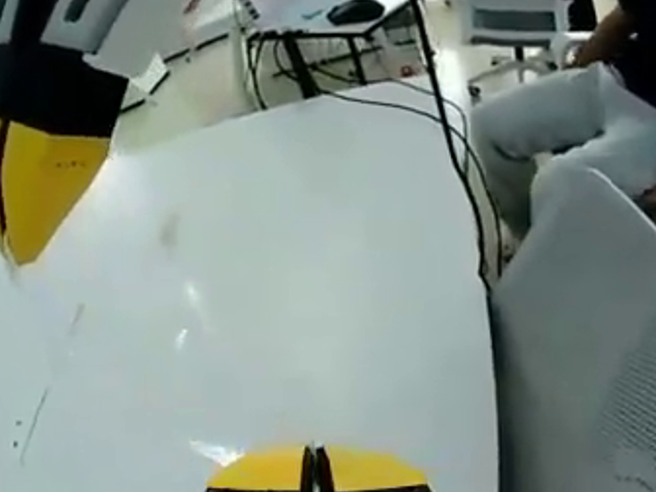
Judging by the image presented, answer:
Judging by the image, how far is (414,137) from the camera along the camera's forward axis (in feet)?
1.946

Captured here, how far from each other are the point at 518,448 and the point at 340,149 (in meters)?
0.485

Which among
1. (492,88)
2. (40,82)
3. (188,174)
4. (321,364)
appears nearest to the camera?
(40,82)

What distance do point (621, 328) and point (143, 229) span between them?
0.679 m

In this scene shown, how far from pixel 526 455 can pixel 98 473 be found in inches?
17.05

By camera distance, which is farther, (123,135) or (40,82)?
(123,135)

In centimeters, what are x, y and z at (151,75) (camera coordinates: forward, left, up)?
(408.2, 197.6, 194.4)

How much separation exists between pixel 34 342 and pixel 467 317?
25.70 inches

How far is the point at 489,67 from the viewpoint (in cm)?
209.8

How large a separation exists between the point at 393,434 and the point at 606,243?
22.5 cm

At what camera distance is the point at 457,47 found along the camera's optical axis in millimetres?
2408

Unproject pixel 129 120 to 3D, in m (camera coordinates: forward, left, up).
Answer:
(3.710, 1.996, 1.288)

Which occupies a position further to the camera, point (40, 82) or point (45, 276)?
point (45, 276)

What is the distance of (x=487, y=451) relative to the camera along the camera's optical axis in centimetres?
28.2

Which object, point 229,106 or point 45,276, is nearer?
point 45,276

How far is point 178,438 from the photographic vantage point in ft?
1.216

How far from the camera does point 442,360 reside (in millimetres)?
352

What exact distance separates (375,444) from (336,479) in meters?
0.257

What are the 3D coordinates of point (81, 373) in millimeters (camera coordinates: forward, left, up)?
(472, 336, -175)

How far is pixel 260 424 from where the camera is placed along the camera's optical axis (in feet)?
1.178

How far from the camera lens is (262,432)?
353 mm

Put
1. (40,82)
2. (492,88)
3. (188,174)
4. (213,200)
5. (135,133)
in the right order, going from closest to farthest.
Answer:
(40,82) → (213,200) → (188,174) → (492,88) → (135,133)

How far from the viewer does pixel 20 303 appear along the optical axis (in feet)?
2.120
